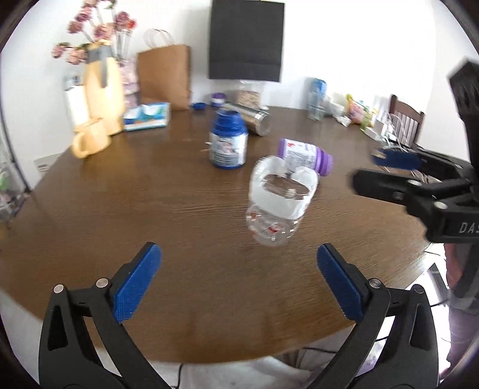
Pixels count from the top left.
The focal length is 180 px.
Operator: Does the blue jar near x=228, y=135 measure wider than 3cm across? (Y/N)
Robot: Y.
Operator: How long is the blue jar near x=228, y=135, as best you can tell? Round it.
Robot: 10cm.
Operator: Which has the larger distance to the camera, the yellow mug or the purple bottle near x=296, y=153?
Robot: The yellow mug.
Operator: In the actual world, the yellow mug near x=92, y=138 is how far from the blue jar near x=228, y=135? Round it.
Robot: 36cm.
